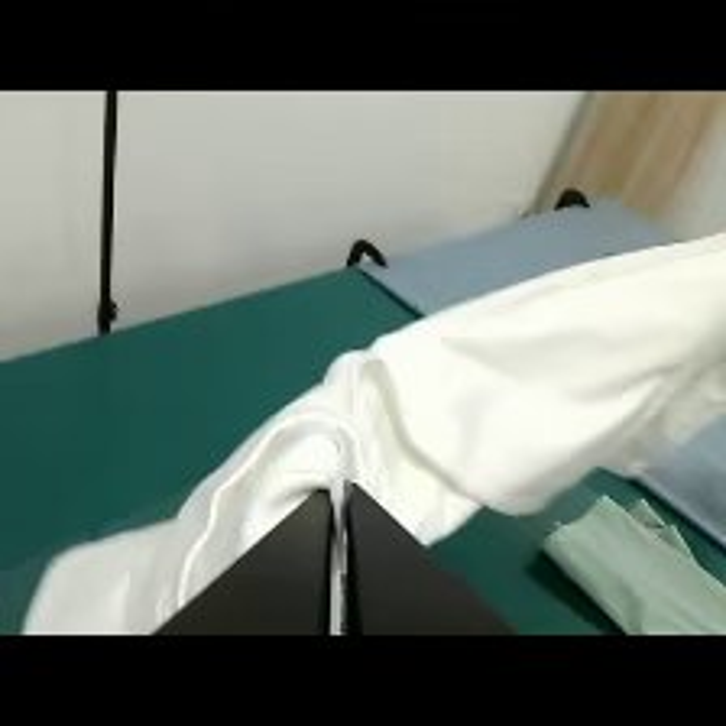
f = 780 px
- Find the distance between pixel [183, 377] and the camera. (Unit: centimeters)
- 111.7 centimeters
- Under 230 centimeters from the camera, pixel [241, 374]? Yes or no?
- yes
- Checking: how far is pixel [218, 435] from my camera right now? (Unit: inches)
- 40.9 inches
